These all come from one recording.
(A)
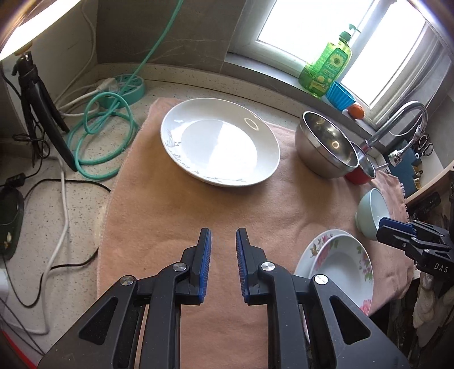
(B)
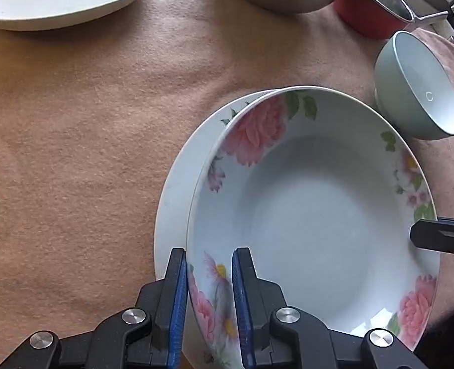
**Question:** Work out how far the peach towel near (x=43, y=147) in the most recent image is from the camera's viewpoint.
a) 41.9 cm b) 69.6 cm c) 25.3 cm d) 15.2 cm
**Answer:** d) 15.2 cm

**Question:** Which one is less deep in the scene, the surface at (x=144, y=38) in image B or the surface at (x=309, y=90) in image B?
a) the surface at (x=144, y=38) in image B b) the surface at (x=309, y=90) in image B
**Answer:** b) the surface at (x=309, y=90) in image B

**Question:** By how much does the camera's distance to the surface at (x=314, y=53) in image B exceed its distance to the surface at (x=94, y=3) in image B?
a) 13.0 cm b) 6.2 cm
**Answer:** b) 6.2 cm

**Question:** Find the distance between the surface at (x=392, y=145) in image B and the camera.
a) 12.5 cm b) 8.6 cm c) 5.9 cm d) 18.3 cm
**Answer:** d) 18.3 cm

